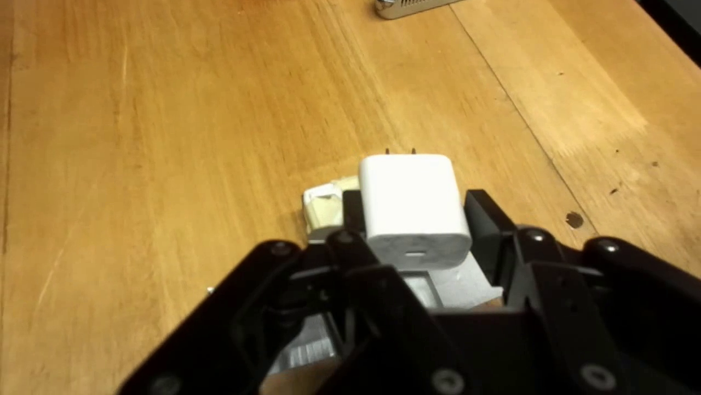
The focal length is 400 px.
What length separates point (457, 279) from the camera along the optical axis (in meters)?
0.218

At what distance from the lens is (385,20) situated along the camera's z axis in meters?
0.302

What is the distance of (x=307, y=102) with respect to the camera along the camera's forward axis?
26.9 cm

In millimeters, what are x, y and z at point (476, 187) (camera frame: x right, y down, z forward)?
(75, -7, 243)

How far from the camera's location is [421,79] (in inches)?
10.96

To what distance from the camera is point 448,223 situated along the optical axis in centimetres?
15.5

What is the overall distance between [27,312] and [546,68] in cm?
34.9

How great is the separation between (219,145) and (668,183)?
28.0 centimetres

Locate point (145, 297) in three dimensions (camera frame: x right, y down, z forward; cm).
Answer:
(-10.8, 5.1, 21.1)

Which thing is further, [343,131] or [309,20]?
[309,20]

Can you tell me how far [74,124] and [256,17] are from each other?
5.70 inches

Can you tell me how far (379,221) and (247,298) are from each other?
2.74 inches

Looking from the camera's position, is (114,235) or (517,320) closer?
(517,320)

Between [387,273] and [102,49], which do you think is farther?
[102,49]

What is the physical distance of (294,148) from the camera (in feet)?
0.829

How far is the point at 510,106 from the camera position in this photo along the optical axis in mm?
270

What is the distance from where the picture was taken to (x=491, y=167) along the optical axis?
250mm

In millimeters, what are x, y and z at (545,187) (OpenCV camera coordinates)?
(118, -8, 244)

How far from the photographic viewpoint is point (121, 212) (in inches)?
9.11

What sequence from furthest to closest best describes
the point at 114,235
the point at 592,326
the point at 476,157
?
the point at 476,157, the point at 114,235, the point at 592,326

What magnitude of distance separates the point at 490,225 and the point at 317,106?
16.1cm

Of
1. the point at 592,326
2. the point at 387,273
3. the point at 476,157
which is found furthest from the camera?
the point at 476,157

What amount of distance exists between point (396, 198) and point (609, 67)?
22.6 centimetres
